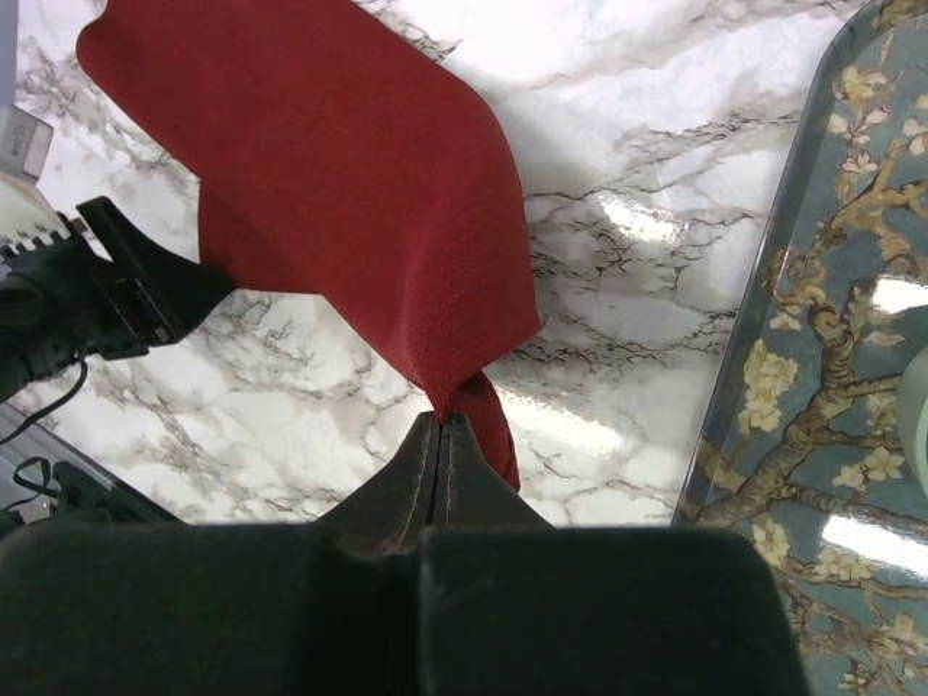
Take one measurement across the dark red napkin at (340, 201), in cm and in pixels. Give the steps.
Real span ≈ 19.5 cm
Edge pixels: (276, 290), (439, 66)
Apparent span = √((439 − 276)² + (290 − 66)²) = 277 px
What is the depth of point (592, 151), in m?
0.310
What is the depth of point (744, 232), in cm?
27.9
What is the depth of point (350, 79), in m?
0.358
